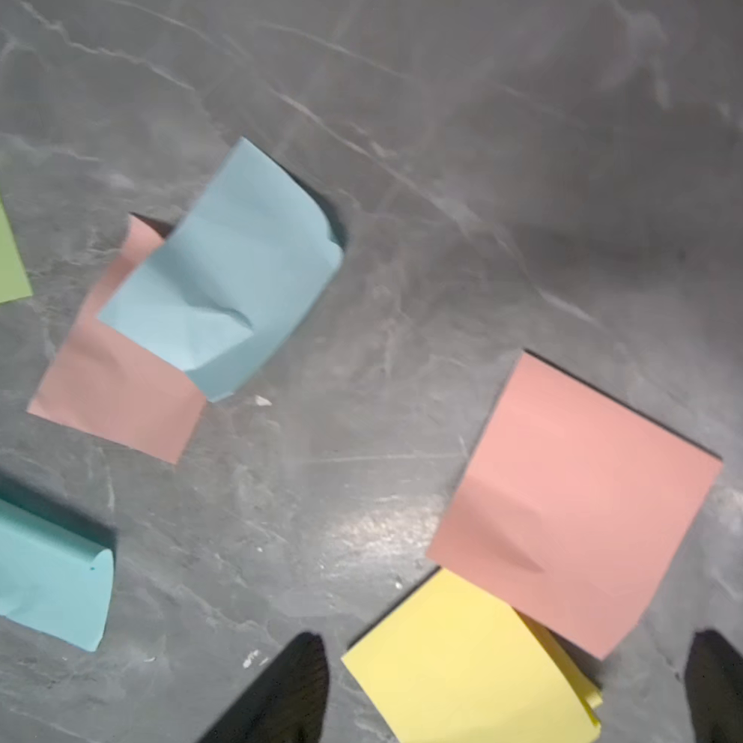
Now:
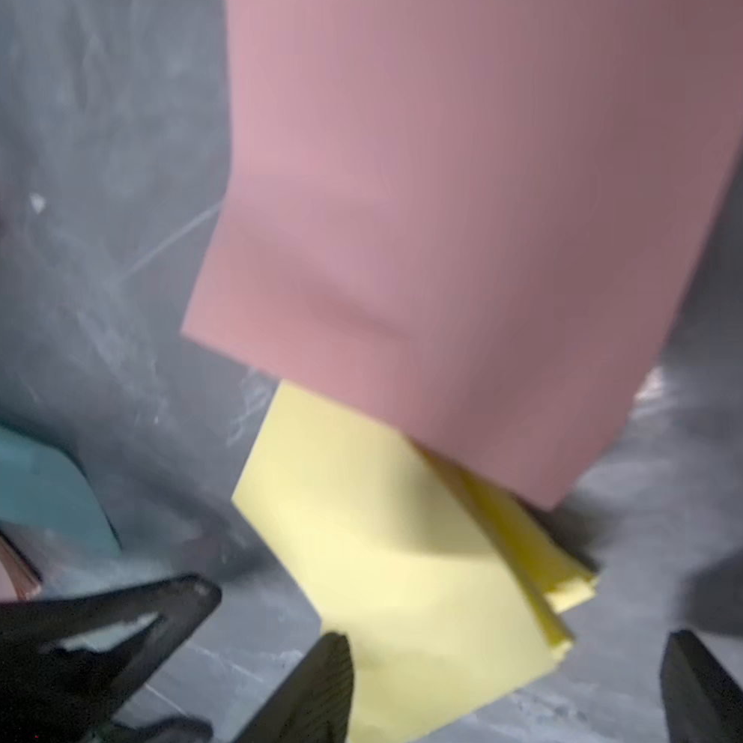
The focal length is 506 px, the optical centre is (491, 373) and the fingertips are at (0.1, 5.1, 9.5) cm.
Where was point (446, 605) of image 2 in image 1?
[523, 715]
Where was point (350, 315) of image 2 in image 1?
[515, 557]
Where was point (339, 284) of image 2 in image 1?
[513, 542]
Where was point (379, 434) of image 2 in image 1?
[508, 612]
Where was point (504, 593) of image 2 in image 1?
[569, 700]
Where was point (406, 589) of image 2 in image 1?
[490, 710]
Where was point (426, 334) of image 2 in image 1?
[554, 572]
